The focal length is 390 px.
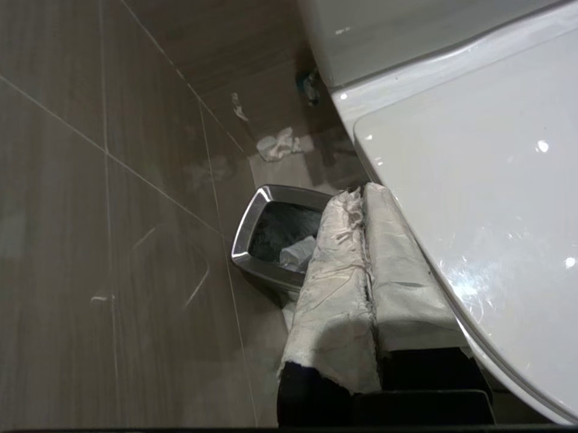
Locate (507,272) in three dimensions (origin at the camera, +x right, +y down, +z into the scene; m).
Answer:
(0.246, 0.063, 0.418)

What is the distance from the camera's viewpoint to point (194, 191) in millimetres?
708

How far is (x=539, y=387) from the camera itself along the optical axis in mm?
370

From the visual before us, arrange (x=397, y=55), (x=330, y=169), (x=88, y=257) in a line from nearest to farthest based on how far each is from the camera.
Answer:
(x=88, y=257) < (x=397, y=55) < (x=330, y=169)

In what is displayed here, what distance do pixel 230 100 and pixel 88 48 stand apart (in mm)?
440

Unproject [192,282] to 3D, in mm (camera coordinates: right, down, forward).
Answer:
(-139, 97, 578)

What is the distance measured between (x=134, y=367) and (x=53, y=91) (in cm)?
29.9

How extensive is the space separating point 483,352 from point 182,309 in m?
0.38

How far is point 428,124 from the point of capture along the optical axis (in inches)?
20.23

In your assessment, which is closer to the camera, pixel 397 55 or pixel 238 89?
pixel 397 55

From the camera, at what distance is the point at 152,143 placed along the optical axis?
2.012 ft

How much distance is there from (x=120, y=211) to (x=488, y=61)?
520mm

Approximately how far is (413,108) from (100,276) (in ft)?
1.41

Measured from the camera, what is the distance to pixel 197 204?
0.69 meters

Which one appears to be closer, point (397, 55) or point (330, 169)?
point (397, 55)

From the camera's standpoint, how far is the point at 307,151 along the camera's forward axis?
3.706 feet

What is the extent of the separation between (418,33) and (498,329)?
1.279 feet

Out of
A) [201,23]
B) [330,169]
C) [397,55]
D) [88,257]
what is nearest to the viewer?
[88,257]

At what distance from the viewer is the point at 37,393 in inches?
11.54

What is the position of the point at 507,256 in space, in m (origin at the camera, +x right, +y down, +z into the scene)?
(0.249, 0.046, 0.423)

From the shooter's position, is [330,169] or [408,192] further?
[330,169]

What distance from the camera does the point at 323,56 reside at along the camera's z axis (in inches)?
21.42

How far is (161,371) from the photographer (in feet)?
1.45
